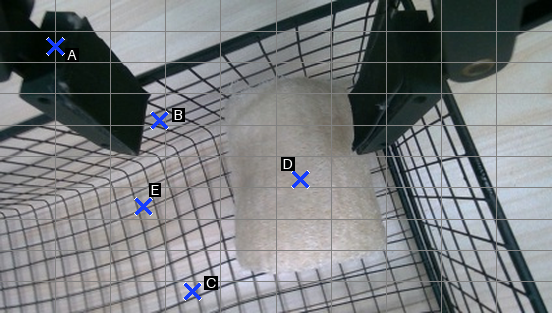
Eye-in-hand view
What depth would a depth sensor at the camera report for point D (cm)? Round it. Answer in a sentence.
The depth is 10 cm.

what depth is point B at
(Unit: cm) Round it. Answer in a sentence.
Its depth is about 19 cm.

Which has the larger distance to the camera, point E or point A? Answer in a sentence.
Point E is the farther one.

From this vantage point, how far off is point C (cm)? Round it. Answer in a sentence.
Its depth is about 17 cm.

